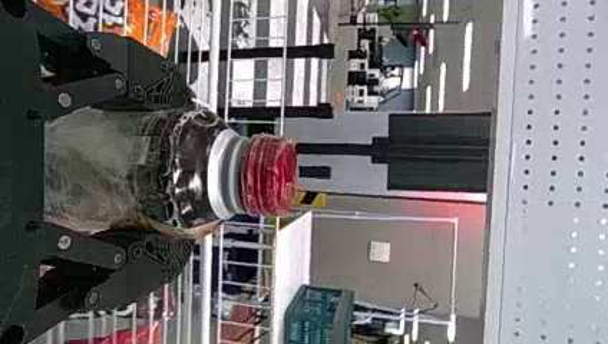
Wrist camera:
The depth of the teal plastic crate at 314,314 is 121.1 centimetres.
